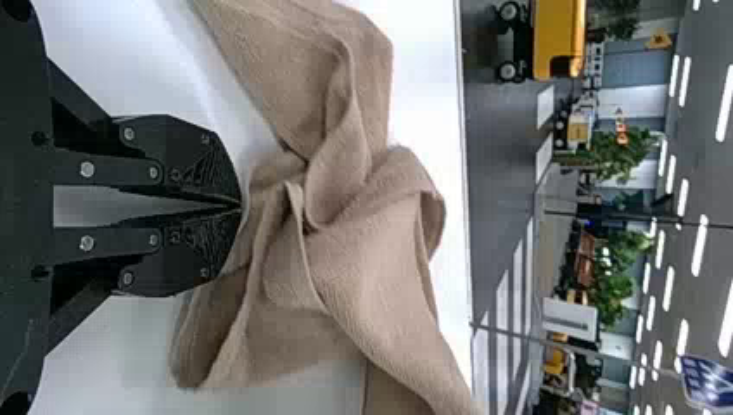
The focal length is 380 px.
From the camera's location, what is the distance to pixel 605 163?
7.598 metres

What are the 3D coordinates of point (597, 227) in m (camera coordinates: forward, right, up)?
(11.918, 7.393, -0.689)

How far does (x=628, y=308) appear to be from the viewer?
10.433 m

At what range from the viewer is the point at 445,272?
0.517 metres

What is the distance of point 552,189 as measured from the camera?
754.3cm

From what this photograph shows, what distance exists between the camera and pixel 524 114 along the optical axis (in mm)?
5158

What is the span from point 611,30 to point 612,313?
29.186ft

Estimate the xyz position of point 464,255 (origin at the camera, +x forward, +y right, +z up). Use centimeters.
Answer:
(57.0, 14.8, -7.5)

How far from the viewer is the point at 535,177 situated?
20.602 ft

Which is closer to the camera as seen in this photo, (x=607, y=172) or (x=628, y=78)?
(x=607, y=172)

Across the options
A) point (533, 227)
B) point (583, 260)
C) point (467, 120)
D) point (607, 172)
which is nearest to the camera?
point (467, 120)

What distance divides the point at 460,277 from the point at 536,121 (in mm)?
6175

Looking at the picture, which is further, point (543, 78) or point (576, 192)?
point (576, 192)

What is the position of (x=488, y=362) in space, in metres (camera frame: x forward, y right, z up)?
(4.283, 1.399, -1.798)

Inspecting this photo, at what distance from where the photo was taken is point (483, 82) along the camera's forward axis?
11.060 feet

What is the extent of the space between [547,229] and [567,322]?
6.050 ft

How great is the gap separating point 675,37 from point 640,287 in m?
7.584

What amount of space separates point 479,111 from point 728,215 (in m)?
5.228

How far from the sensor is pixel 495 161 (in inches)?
155.18

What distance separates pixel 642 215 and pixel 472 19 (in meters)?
4.416

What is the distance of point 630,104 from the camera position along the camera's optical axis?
12.420m

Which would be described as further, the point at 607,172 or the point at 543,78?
the point at 607,172

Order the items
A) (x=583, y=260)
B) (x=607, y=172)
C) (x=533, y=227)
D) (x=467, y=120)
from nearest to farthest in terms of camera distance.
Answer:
(x=467, y=120), (x=533, y=227), (x=607, y=172), (x=583, y=260)
